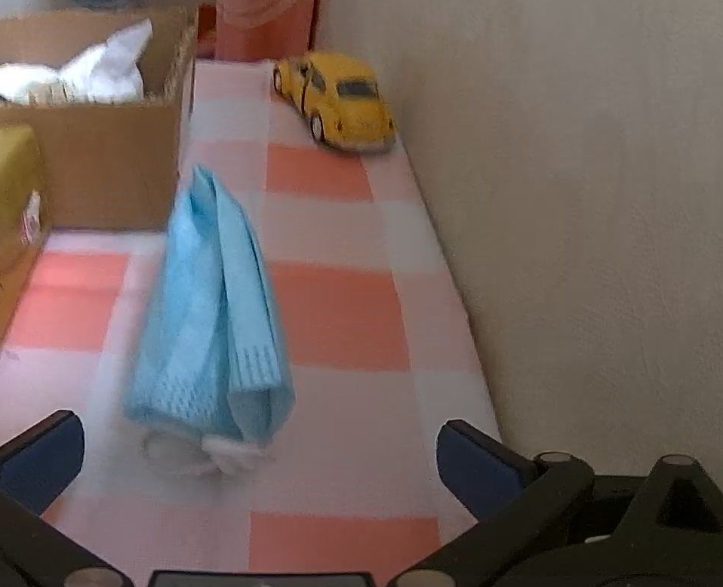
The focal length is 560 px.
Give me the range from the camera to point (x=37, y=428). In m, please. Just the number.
0.101
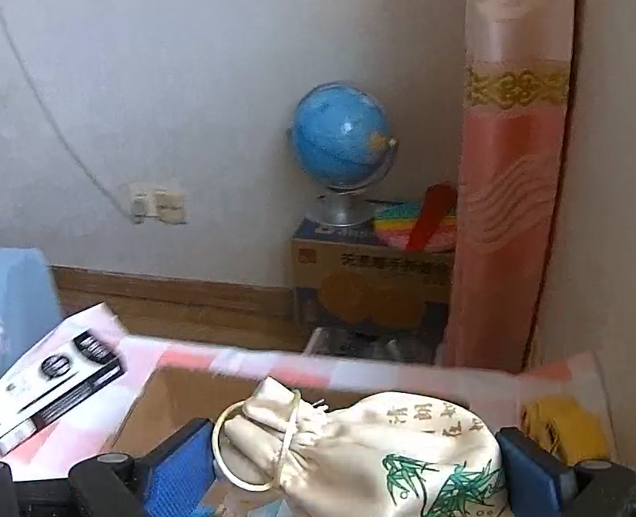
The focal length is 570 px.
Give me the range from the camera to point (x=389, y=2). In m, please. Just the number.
1.086
